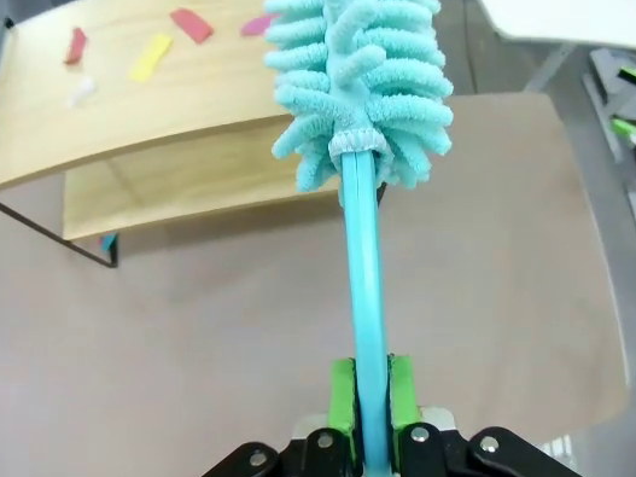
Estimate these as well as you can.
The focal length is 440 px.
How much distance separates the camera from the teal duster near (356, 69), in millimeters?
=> Maybe 116 millimeters.
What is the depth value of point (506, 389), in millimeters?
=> It's about 597 millimeters away.
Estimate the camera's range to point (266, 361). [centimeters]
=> Looks like 60.4 centimeters.
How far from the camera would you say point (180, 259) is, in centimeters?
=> I'd say 64.1 centimeters.
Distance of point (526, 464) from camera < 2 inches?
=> No
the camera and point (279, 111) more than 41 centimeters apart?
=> No
